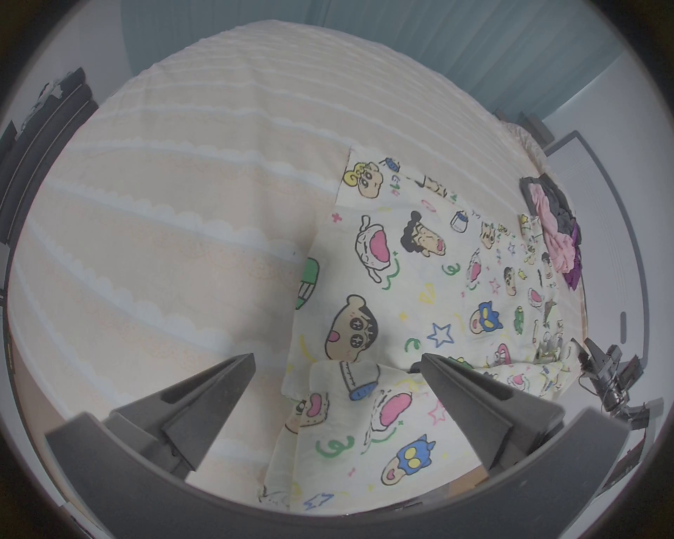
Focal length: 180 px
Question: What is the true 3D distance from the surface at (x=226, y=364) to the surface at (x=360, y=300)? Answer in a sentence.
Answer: I'd say 9.8 cm.

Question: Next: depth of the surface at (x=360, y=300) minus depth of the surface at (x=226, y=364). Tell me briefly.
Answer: Just about 6.6 cm.

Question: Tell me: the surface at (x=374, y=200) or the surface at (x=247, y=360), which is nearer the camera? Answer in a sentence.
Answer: That would be the surface at (x=247, y=360).

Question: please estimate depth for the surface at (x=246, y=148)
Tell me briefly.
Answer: Looks like 14.9 cm.

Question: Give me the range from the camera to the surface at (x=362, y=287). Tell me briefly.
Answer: Maybe 14.1 cm.

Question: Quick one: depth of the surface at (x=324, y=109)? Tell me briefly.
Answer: 19.5 cm.

